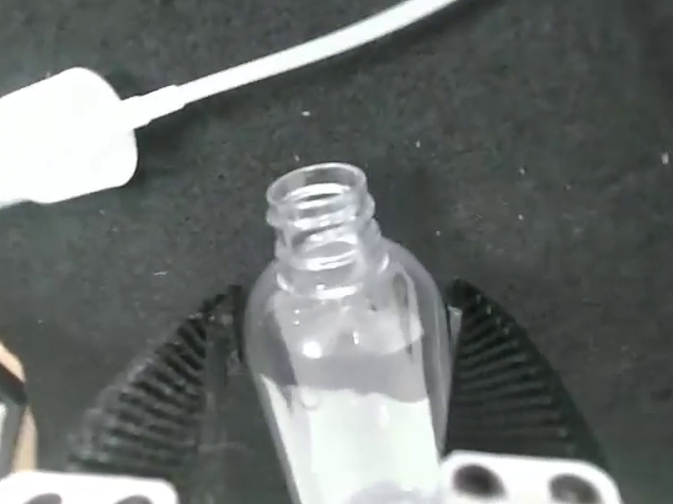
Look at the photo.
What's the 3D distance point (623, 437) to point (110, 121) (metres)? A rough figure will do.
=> 0.15 m
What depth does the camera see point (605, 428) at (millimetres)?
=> 154 mm
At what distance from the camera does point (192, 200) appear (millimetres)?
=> 127 mm
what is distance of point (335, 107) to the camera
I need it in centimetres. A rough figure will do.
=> 12 cm
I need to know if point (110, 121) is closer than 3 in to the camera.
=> nope
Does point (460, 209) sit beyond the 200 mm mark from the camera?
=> nope
